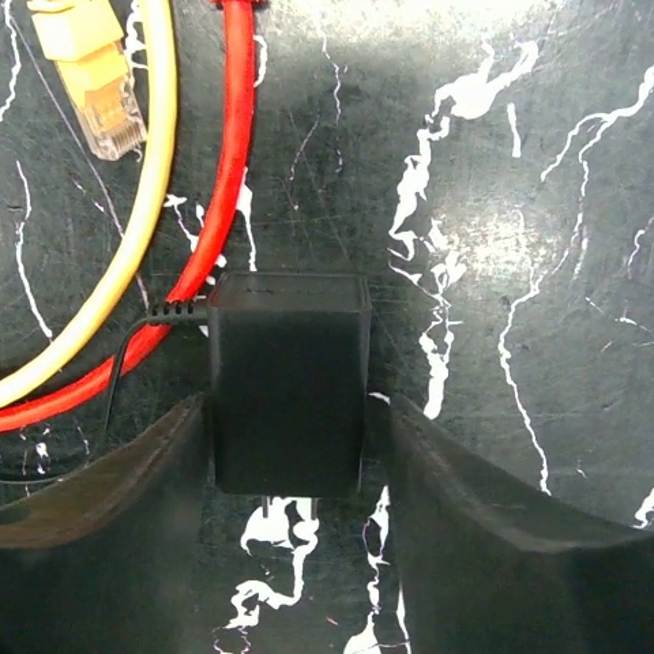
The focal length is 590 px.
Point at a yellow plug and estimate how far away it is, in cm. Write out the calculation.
Pixel: (108, 123)
Edge pixels: (64, 84), (124, 55)
Span in the image = √((124 - 64)² + (84 - 55)²) = 67 px
Real span ≈ 1.3 cm
Distance = focal length · real span / span in the image = 590 · 1.3 / 67 = 11.4 cm
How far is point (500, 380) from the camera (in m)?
0.154
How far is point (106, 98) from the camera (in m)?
0.119
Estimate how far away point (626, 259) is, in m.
0.140
